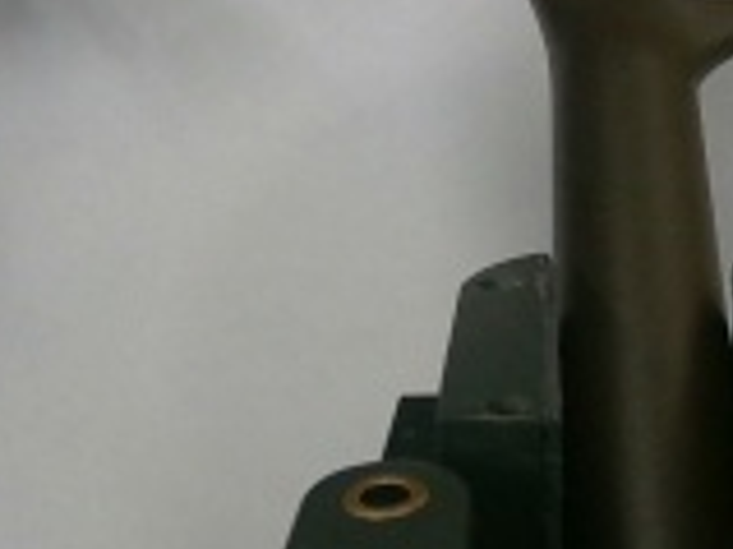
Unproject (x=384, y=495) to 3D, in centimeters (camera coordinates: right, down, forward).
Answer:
(0.1, 1.6, 7.2)

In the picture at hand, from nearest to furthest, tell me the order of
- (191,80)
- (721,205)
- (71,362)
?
(721,205), (71,362), (191,80)

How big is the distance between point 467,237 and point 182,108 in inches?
3.89

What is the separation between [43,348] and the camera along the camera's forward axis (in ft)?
0.79

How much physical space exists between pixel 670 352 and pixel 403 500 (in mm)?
33

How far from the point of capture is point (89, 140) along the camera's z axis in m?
0.28

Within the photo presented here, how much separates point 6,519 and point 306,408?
6.5 cm

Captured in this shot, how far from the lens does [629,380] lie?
8.8 centimetres

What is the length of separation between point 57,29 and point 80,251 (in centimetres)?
9.4

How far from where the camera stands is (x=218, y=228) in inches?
9.60

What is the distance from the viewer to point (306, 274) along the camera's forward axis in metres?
0.22

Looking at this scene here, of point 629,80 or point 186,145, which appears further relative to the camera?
point 186,145

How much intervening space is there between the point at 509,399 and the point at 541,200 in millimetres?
141

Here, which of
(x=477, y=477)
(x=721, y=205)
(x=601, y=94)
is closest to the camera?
(x=477, y=477)

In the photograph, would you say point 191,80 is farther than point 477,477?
Yes

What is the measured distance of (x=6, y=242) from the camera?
269 millimetres

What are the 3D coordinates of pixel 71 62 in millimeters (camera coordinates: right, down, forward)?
(-80, -58, 309)

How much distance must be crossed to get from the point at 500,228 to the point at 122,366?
0.283 feet

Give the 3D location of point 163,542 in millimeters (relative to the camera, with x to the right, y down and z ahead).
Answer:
(-37, 50, 196)

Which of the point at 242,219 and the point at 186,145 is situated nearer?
the point at 242,219

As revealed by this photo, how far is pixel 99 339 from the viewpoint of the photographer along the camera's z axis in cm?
23.6

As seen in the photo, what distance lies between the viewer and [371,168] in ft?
0.78

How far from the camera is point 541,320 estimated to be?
0.294 ft
